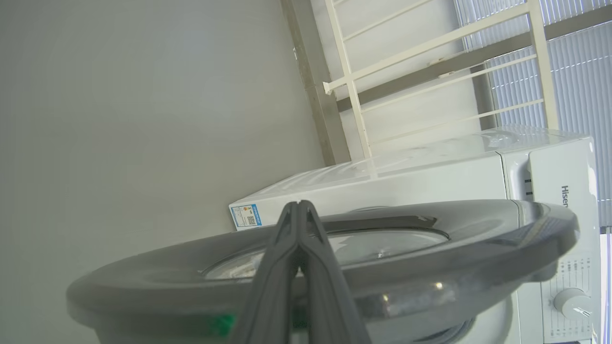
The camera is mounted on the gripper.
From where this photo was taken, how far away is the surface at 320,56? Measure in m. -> 1.197
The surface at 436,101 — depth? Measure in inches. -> 40.7
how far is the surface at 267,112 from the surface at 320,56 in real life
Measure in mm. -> 486
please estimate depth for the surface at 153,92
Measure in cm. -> 58.2
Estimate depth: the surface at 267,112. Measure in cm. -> 95.1
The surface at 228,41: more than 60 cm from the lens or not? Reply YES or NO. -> YES
